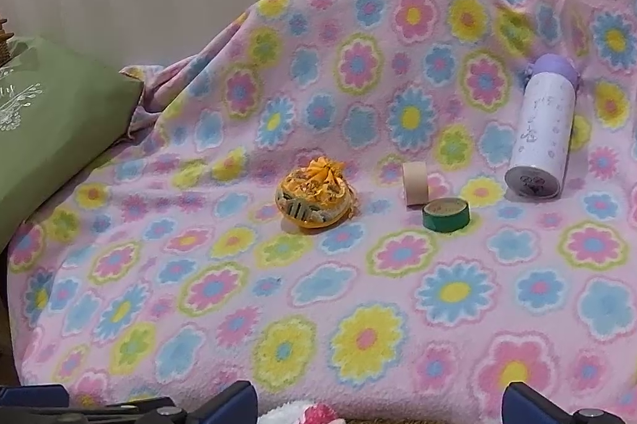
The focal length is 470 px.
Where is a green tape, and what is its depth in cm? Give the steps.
Location: (444, 215)
Edges: (422, 215), (469, 215)
Size in the image = 469 - 422 = 47 px
True size ≈ 4.6 cm
Distance = focal length · true size / size in the image = 470 · 4.6 / 47 = 46.0 cm
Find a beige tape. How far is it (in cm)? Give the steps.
Location: (413, 173)
Edges: (414, 161), (417, 204)
Size in the image = √((417 - 414)² + (204 - 161)²) = 43 px
True size ≈ 4.7 cm
Distance = focal length · true size / size in the image = 470 · 4.7 / 43 = 51.4 cm
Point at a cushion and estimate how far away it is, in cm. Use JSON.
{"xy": [39, 142], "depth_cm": 49.2}
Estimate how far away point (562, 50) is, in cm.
52.2
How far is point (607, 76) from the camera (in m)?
0.471
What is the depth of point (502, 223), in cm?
45.5
